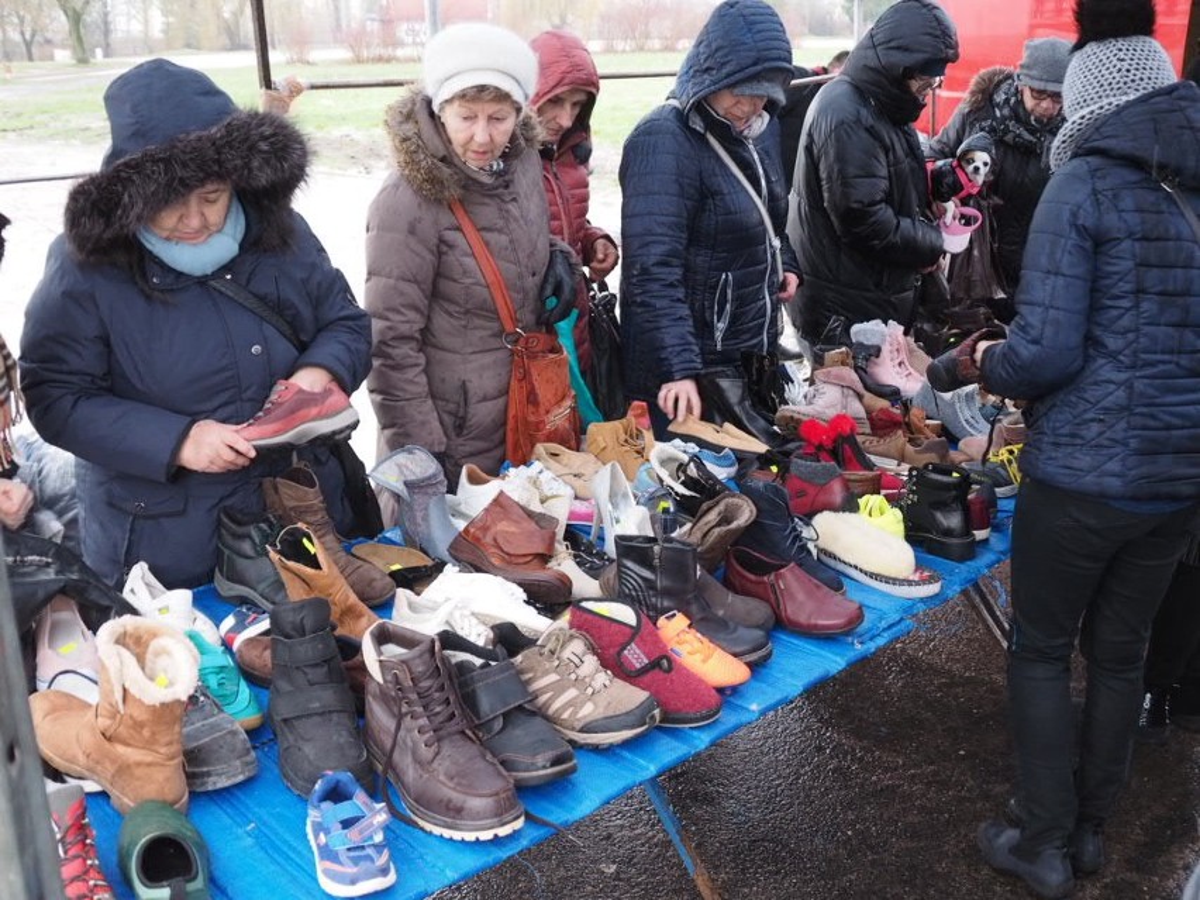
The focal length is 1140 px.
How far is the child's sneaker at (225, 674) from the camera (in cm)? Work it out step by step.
Edge pixels: (189, 630), (253, 730)
True size parallel to the image plane: about 18.8 cm
Size in pixels = sqrt((253 - 189)^2 + (730 - 630)^2) = 119 px
Distance = focal length * true size / size in pixels = 1140 * 18.8 / 119 = 180.1 cm
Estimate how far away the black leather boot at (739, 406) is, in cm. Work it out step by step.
Edge pixels: (719, 368), (772, 448)
True size parallel to the image plane: about 25.6 cm
Size in pixels = sqrt((772 - 719)^2 + (448 - 368)^2) = 96 px
Distance = focal length * true size / size in pixels = 1140 * 25.6 / 96 = 304.0 cm
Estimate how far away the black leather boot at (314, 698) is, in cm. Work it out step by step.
Edge pixels: (276, 605), (313, 788)
True size parallel to the image plane: about 28.0 cm
Size in pixels = sqrt((313 - 276)^2 + (788 - 605)^2) = 187 px
Distance = focal length * true size / size in pixels = 1140 * 28.0 / 187 = 170.7 cm
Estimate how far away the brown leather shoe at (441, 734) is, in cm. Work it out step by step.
Edge pixels: (370, 627), (484, 841)
True size parallel to the image plane: about 35.1 cm
Size in pixels = sqrt((484 - 370)^2 + (841 - 627)^2) = 242 px
Distance = focal length * true size / size in pixels = 1140 * 35.1 / 242 = 165.3 cm
